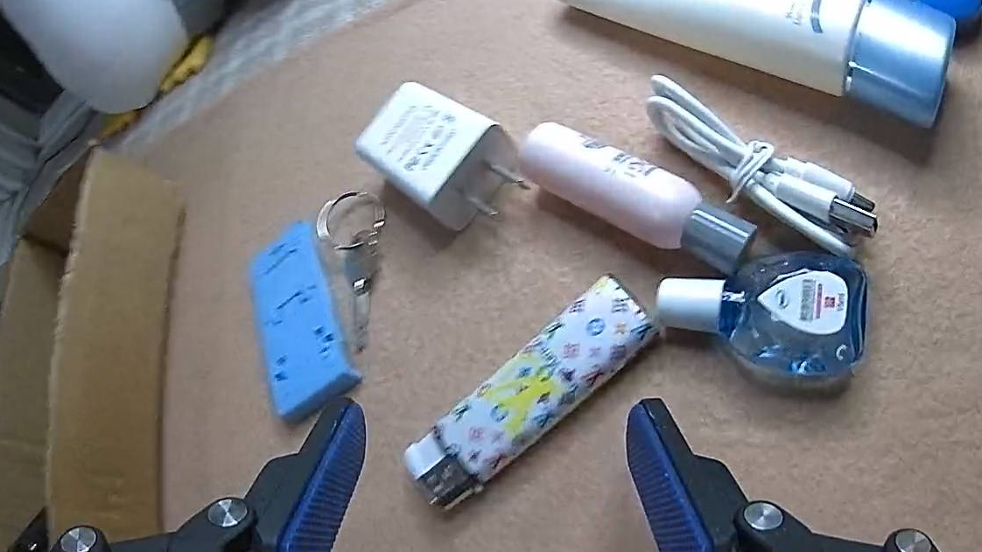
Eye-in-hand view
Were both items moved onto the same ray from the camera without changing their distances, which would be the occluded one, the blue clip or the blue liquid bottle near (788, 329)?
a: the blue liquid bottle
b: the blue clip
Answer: b
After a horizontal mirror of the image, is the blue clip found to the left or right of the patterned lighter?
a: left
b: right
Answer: b
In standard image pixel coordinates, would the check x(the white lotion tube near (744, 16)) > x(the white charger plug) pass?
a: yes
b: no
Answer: a
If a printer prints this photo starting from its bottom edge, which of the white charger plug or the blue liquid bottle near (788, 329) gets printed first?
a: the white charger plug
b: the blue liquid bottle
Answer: b
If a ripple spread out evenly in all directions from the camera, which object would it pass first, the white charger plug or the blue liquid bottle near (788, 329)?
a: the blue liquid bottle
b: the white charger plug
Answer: a
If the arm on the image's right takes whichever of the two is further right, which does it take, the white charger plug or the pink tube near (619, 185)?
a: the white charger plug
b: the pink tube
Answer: b
